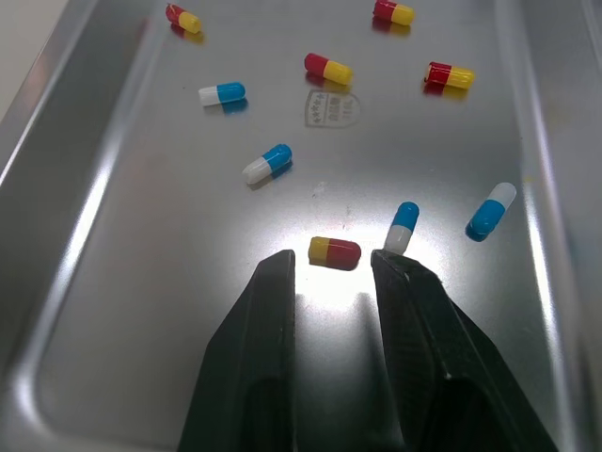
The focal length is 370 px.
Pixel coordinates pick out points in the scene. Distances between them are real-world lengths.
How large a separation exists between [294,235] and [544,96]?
104 millimetres

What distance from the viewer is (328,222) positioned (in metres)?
0.126

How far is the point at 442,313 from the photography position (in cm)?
6.7

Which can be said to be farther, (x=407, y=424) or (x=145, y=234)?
(x=145, y=234)

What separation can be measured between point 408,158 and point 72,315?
123mm

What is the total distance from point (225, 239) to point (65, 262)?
0.052 meters

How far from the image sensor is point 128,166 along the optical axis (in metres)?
0.139

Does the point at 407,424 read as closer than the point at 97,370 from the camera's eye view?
Yes

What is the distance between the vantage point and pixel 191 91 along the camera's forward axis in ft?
0.513

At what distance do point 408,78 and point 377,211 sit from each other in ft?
0.209

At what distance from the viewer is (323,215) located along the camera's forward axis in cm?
12.7

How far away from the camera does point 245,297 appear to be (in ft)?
0.246

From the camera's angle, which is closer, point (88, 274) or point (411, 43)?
point (88, 274)

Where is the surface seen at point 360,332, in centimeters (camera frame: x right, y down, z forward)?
(1.7, 3.2, 10.8)

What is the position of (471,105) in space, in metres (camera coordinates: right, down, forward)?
(0.064, -0.045, 0.142)

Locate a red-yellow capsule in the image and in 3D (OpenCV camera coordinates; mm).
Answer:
(334, 252), at (10, 9, 117)

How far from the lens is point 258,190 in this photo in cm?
13.3

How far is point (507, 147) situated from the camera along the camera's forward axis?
5.16 inches
